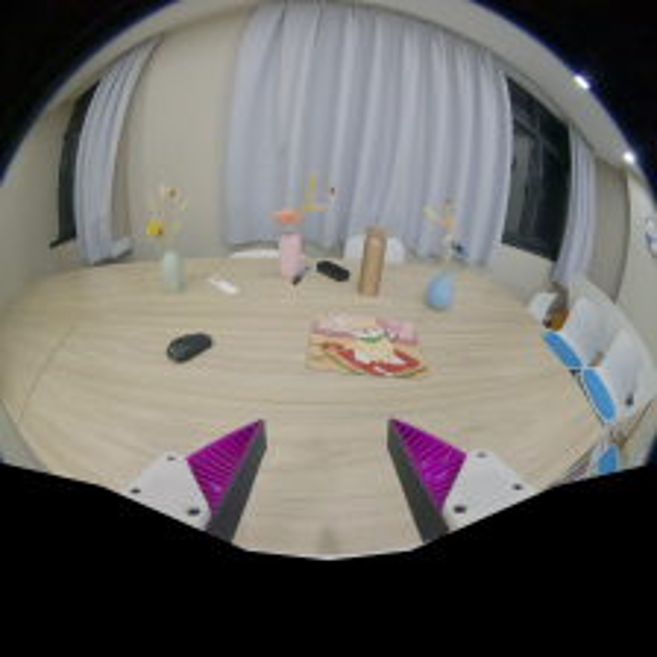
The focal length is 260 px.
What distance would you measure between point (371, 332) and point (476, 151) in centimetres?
138.3

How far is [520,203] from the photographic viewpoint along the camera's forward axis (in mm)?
1275

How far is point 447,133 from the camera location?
0.98m

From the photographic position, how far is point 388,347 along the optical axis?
22.55 inches

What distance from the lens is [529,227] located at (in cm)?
135.2

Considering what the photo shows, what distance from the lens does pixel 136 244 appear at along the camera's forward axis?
120.5 cm

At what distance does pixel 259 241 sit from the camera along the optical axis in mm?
1347

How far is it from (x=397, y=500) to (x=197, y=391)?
0.38 m

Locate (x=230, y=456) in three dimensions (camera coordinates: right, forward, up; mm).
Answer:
(-49, 110, -64)

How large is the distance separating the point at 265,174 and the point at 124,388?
1.14 m

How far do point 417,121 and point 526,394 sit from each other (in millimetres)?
1363

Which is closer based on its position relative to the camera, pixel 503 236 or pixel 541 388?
pixel 541 388

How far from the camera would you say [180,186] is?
1.06 m

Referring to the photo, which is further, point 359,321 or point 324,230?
point 324,230

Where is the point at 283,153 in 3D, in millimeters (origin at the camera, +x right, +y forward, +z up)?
(-225, 1033, 849)

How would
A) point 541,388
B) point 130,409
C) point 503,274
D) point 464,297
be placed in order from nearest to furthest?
point 130,409
point 541,388
point 464,297
point 503,274

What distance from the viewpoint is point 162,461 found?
8.4 cm

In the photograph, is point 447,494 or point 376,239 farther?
point 376,239

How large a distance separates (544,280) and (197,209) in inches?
104.85

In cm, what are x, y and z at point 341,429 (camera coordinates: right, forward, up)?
(2.1, 39.2, -16.5)

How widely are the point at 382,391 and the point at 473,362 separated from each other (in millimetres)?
272

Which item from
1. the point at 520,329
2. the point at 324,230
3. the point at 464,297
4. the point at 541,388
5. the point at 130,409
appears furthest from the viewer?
the point at 324,230

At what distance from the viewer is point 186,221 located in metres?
1.19
